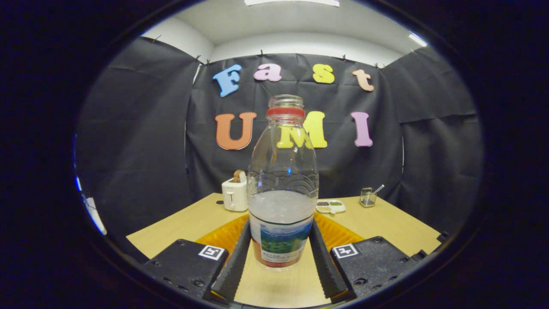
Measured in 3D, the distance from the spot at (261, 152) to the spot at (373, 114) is 122 centimeters.
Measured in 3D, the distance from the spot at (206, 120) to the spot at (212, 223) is 85 centimeters.
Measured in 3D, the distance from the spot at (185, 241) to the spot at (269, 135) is 11 centimeters.
